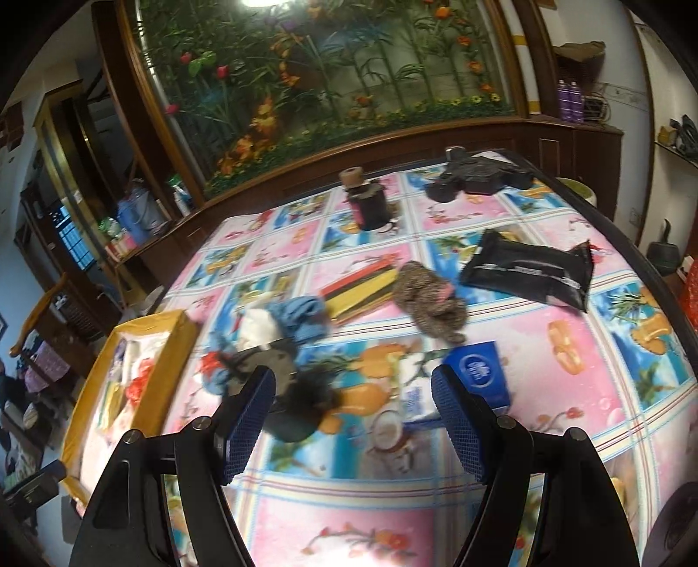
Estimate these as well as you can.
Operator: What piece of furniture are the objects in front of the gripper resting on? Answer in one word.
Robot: Table
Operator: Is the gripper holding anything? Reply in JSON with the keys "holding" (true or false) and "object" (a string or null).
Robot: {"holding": false, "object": null}
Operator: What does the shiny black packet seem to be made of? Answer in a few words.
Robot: Thin, glossy plastic
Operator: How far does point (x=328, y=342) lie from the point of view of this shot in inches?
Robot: Roughly 9.9 inches.
